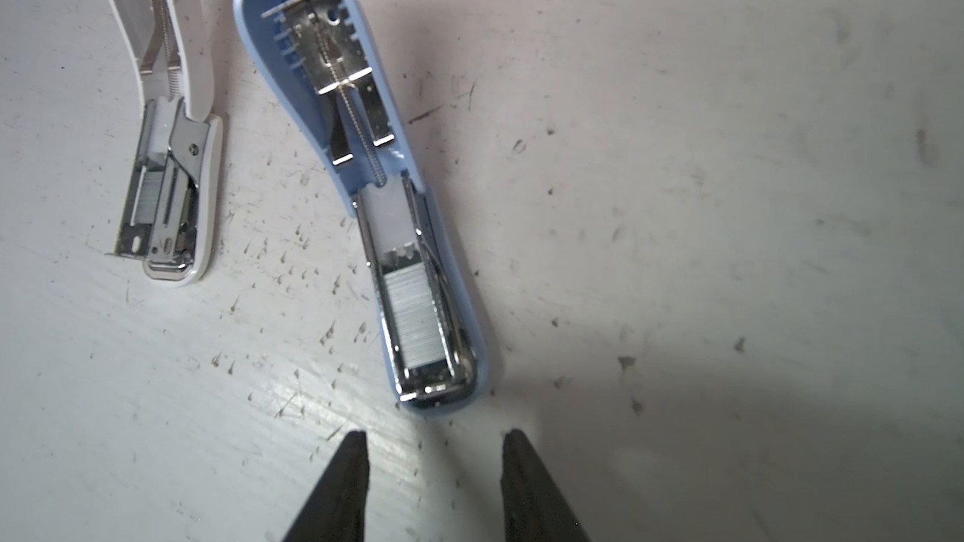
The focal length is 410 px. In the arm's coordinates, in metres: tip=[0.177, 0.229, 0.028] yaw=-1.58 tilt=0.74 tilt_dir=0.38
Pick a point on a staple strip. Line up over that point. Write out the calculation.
Staple strip: pixel (418, 313)
Going straight down, the gripper lands at: (453, 428)
Error right in the picture: about -0.005 m
Error up in the picture: about 0.029 m
Picture right, in the arm's axes = (cos(yaw), sin(yaw)) = (cos(-1.58), sin(-1.58)) = (-0.009, -1.000)
Picture up, in the arm's axes = (-sin(yaw), cos(yaw)) = (1.000, -0.009)
Move = error right * picture right + error up * picture up = -0.005 * (-0.009, -1.000) + 0.029 * (1.000, -0.009) = (0.029, 0.005) m
Goal = tip + move = (0.177, 0.229) + (0.029, 0.005) = (0.206, 0.234) m
Distance to move = sqrt(0.029^2 + 0.005^2) = 0.029 m
Lined up before moving (within 0.02 m)? 0.029 >= 0.02, so no
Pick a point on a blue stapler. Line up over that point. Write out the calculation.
Blue stapler: pixel (377, 211)
Going straight down, the gripper lands at: (453, 428)
Error right in the picture: about -0.017 m
Error up in the picture: about 0.055 m
Picture right, in the arm's axes = (cos(yaw), sin(yaw)) = (cos(-1.58), sin(-1.58)) = (-0.009, -1.000)
Picture up, in the arm's axes = (-sin(yaw), cos(yaw)) = (1.000, -0.009)
Move = error right * picture right + error up * picture up = -0.017 * (-0.009, -1.000) + 0.055 * (1.000, -0.009) = (0.055, 0.017) m
Goal = tip + move = (0.177, 0.229) + (0.055, 0.017) = (0.232, 0.246) m
Distance to move = sqrt(0.055^2 + 0.017^2) = 0.058 m
Lined up before moving (within 0.02 m)? 0.058 >= 0.02, so no
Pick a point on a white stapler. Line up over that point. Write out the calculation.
White stapler: pixel (170, 111)
Going straight down, the gripper lands at: (453, 428)
Error right in the picture: about -0.093 m
Error up in the picture: about 0.093 m
Picture right, in the arm's axes = (cos(yaw), sin(yaw)) = (cos(-1.58), sin(-1.58)) = (-0.009, -1.000)
Picture up, in the arm's axes = (-sin(yaw), cos(yaw)) = (1.000, -0.009)
Move = error right * picture right + error up * picture up = -0.093 * (-0.009, -1.000) + 0.093 * (1.000, -0.009) = (0.094, 0.092) m
Goal = tip + move = (0.177, 0.229) + (0.094, 0.092) = (0.271, 0.321) m
Distance to move = sqrt(0.094^2 + 0.092^2) = 0.132 m
Lined up before moving (within 0.02 m)? 0.132 >= 0.02, so no
